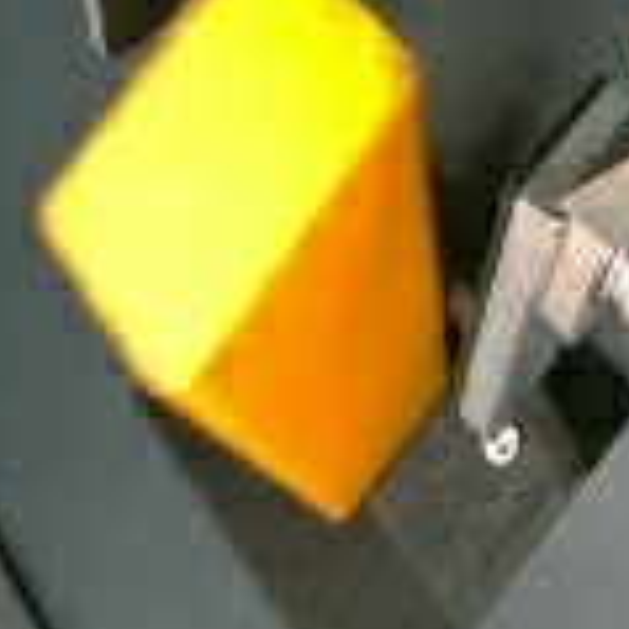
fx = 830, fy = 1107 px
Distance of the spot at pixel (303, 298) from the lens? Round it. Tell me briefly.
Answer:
13 cm or so.
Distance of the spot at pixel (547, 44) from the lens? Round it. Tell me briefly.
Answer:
25 cm or so.
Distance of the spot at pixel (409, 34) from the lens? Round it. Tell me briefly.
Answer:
27 cm or so.
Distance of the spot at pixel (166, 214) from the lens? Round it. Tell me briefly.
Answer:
12 cm or so.
